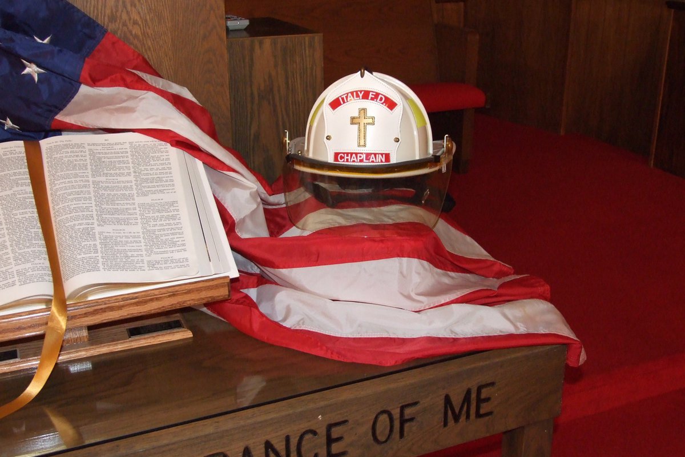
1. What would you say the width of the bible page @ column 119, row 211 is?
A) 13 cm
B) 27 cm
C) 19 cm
B) 27 cm
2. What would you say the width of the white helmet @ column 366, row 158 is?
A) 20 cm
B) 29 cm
B) 29 cm
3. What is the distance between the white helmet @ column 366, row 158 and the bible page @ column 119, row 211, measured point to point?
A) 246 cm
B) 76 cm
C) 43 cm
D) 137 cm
C) 43 cm
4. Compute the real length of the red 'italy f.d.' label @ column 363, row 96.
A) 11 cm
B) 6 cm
A) 11 cm
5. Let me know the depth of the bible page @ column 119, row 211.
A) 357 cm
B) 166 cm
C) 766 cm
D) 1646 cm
B) 166 cm
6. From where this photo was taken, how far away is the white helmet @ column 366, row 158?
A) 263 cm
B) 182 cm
B) 182 cm
